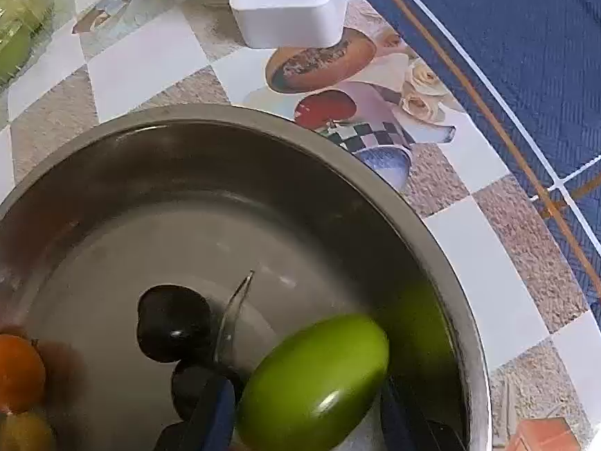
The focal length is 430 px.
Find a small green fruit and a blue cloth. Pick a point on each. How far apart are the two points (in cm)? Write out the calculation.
Small green fruit: at (314, 386), depth ≈ 11.1 cm
Blue cloth: at (584, 48), depth ≈ 15.6 cm
Gap across the image ≈ 20.0 cm
Depth gap = 15.6 - 11.1 = 4.5 cm
Distance = √(gap across the image² + depth gap²) = √(20.0² + 4.5²) = 20.5 cm
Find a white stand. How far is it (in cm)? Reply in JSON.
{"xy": [276, 14], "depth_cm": 16.3}
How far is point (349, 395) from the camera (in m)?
0.112
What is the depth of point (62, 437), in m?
0.167
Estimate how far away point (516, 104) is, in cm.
15.8
